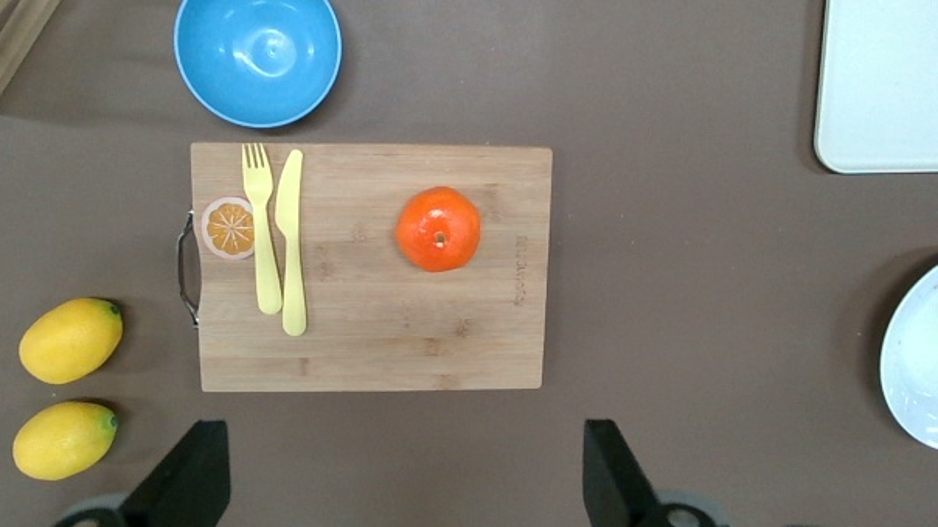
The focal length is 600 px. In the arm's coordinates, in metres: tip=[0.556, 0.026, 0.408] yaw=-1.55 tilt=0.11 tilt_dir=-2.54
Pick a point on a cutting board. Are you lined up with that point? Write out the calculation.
Cutting board: at (395, 327)
Going straight down, the gripper lands at: (408, 200)
Gap right in the picture ≈ -0.018 m
Gap up in the picture ≈ -0.126 m
Picture right, in the arm's axes = (cos(yaw), sin(yaw)) = (cos(-1.55), sin(-1.55)) = (0.021, -1.000)
Picture up, in the arm's axes = (-sin(yaw), cos(yaw)) = (1.000, 0.021)
Move = gap right × picture right + gap up × picture up = -0.018 × (0.021, -1.000) + (-0.126) × (1.000, 0.021) = (-0.126, 0.015) m
Goal = tip + move = (0.556, 0.026) + (-0.126, 0.015) = (0.430, 0.041) m
Length of the move = √((-0.126)² + 0.015²) = 0.127 m
Lined up (within 0.02 m)? 0.127 ≥ 0.02, so no
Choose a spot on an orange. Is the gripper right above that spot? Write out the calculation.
Orange: at (438, 223)
Going straight down, the gripper lands at: (408, 200)
Gap right in the picture ≈ 0.024 m
Gap up in the picture ≈ -0.014 m
Picture right, in the arm's axes = (cos(yaw), sin(yaw)) = (cos(-1.55), sin(-1.55)) = (0.021, -1.000)
Picture up, in the arm's axes = (-sin(yaw), cos(yaw)) = (1.000, 0.021)
Move = gap right × picture right + gap up × picture up = 0.024 × (0.021, -1.000) + (-0.014) × (1.000, 0.021) = (-0.013, -0.024) m
Goal = tip + move = (0.556, 0.026) + (-0.013, -0.024) = (0.543, 0.002) m
Length of the move = √((-0.013)² + (-0.024)²) = 0.027 m
Lined up (within 0.02 m)? 0.027 ≥ 0.02, so no
